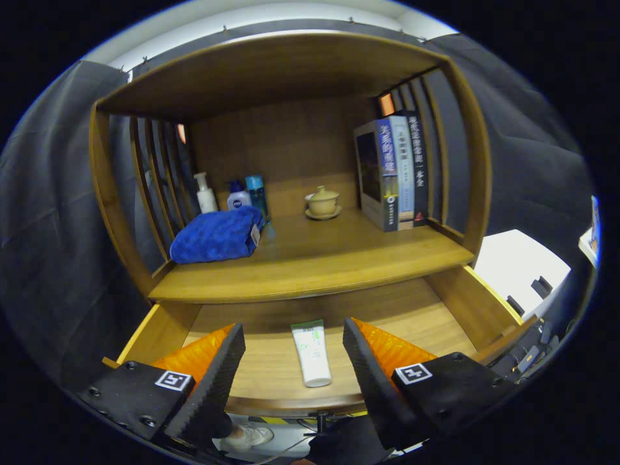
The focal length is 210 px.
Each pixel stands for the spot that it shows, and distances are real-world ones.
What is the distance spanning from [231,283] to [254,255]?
3.67 inches

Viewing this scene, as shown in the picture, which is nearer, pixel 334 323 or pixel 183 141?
pixel 334 323

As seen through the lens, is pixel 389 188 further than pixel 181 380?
Yes

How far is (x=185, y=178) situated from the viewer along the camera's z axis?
18.21 inches

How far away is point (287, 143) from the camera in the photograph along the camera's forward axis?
0.522 metres

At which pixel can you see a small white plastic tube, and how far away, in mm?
(312,352), 248 mm

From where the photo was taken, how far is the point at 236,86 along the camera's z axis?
0.320 meters

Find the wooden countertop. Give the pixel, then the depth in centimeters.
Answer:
(325, 258), 34.1 centimeters

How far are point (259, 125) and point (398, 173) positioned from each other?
0.388 meters

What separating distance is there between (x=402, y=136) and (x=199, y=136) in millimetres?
520

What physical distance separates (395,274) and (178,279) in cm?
35.0

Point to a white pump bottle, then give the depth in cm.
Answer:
(205,193), 49.9 cm

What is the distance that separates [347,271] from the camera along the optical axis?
0.296 m

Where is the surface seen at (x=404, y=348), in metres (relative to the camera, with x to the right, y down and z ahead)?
(0.054, 0.071, 0.091)

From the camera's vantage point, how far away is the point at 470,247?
0.280 meters

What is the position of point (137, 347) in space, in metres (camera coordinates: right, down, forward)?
(-0.242, 0.187, 0.177)

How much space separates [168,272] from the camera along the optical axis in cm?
33.3

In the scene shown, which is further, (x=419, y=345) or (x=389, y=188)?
(x=389, y=188)

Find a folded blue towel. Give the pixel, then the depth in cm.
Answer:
[216, 236], 35.6 cm

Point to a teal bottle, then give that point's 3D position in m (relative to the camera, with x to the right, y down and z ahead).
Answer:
(257, 194), at (-0.128, -0.110, 0.504)

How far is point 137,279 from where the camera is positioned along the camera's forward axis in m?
0.249

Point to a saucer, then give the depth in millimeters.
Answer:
[323, 217], 513 millimeters

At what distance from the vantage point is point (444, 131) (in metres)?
0.284
